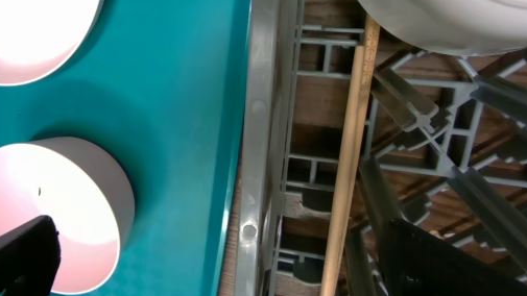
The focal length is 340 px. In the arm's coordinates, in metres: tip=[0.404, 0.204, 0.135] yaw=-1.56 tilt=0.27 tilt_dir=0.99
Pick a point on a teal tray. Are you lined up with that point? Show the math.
Teal tray: pixel (143, 96)
Going straight down, the gripper lands at: (240, 175)
Offset right in the image ≈ -0.088 m
Offset up in the image ≈ 0.003 m
Image right, in the arm's axes = (cos(yaw), sin(yaw)) = (cos(-1.56), sin(-1.56)) = (0.011, -1.000)
Image up, in the arm's axes = (-sin(yaw), cos(yaw)) = (1.000, 0.011)
Move = offset right · image right + offset up · image up = -0.088 · (0.011, -1.000) + 0.003 · (1.000, 0.011) = (0.002, 0.088) m
Target = tip + move = (0.404, 0.204) + (0.002, 0.088) = (0.406, 0.292) m
Distance to move = √(0.002² + 0.088²) = 0.088 m
Lined up (within 0.02 m)? 0.088 ≥ 0.02, so no
